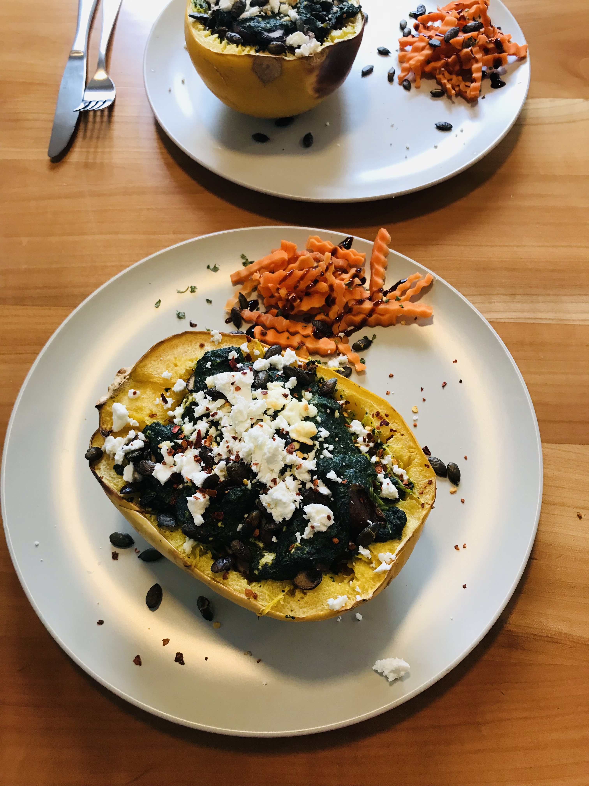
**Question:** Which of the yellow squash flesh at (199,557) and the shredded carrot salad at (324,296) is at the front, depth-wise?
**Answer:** the yellow squash flesh

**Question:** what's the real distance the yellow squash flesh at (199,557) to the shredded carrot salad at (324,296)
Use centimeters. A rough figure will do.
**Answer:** 17 cm

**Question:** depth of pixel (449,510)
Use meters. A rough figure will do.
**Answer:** 0.39 m

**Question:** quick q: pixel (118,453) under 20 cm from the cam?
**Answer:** no

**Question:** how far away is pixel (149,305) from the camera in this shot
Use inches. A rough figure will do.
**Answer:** 17 in

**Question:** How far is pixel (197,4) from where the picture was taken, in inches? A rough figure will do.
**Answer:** 17 in

